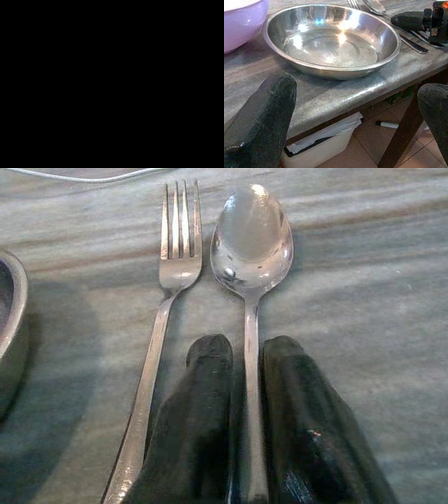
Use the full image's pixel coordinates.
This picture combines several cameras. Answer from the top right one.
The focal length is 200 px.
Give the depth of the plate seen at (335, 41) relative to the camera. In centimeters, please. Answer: 26.6 cm
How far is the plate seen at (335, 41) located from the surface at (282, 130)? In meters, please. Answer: 0.200 m
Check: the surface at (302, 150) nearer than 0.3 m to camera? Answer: no
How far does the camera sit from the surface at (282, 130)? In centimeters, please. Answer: 8.3 cm
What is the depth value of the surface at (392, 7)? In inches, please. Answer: 15.6 in
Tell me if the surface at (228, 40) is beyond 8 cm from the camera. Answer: yes
